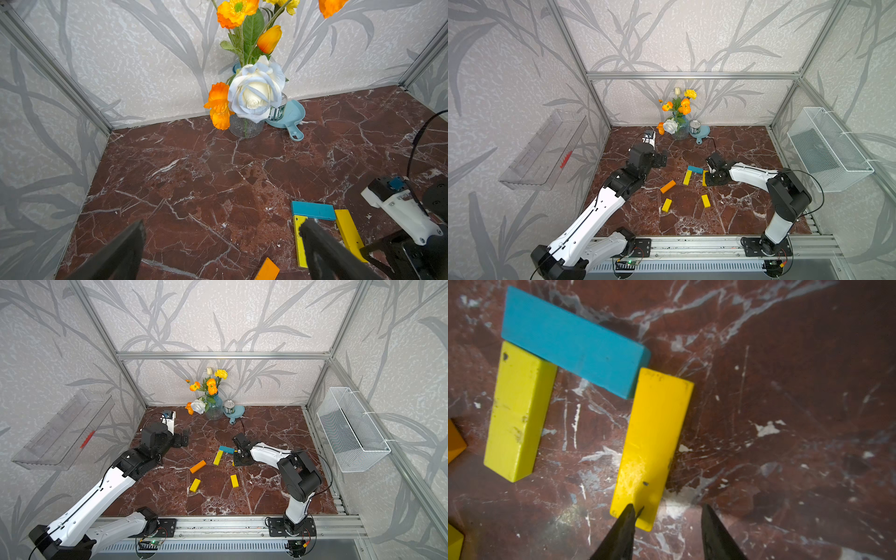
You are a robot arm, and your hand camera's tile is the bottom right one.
The distance separating the blue block at 574,342 and the yellow side block at 653,444 is roughly 71 mm.
To grasp the blue block at 574,342, the gripper must open about 29 mm.
The yellow side block at 653,444 sits 91 mm from the camera.
